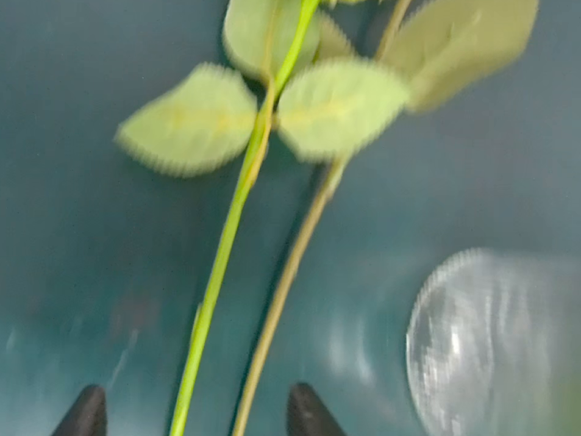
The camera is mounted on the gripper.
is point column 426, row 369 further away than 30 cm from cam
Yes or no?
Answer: No
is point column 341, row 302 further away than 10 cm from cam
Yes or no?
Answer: Yes
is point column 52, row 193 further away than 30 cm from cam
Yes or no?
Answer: No
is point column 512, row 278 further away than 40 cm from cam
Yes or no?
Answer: No
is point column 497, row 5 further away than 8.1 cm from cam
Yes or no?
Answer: Yes
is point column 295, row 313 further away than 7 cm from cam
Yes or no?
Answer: Yes
